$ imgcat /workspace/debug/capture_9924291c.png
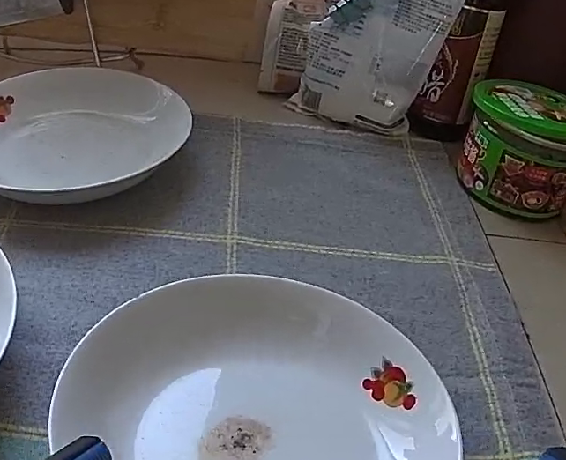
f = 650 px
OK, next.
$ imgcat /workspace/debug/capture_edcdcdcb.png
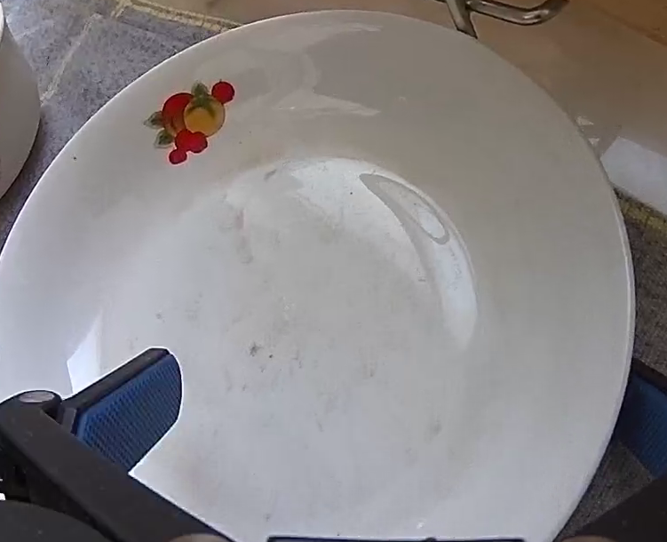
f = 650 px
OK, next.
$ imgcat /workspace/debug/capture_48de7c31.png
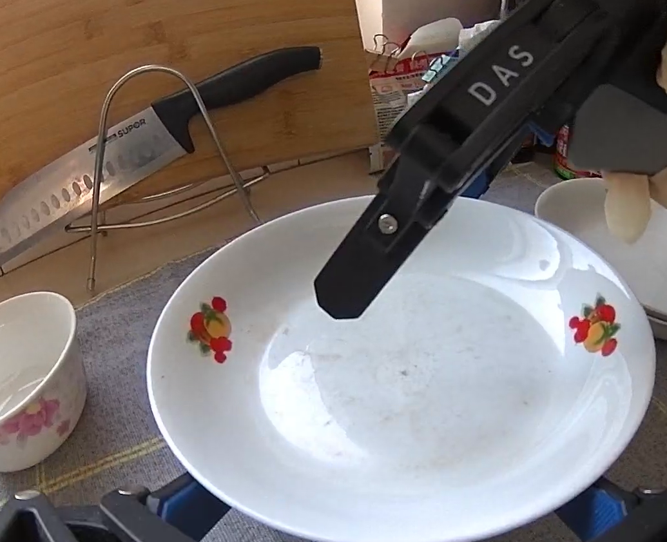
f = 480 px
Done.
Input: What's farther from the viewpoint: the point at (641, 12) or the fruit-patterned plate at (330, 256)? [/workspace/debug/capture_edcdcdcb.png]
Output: The fruit-patterned plate at (330, 256)
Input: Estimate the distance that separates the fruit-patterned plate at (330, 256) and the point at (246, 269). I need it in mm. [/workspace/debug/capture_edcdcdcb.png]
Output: 26 mm
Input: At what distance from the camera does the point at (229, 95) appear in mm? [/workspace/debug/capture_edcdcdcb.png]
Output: 207 mm
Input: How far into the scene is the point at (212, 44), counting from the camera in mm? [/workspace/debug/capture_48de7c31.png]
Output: 345 mm
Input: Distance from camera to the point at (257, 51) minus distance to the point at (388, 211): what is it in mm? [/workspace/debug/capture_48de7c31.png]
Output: 226 mm
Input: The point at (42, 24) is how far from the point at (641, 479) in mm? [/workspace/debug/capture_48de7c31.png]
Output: 498 mm
